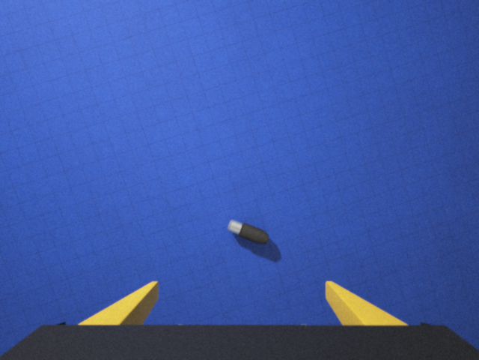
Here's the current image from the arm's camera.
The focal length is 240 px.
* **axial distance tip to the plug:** 112 mm.
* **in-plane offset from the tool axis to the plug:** 7 mm right, then 3 mm up.
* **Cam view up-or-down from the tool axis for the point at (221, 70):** Up.
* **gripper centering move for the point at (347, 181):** 113 mm right, then 53 mm up.
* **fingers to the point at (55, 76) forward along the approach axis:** 112 mm.
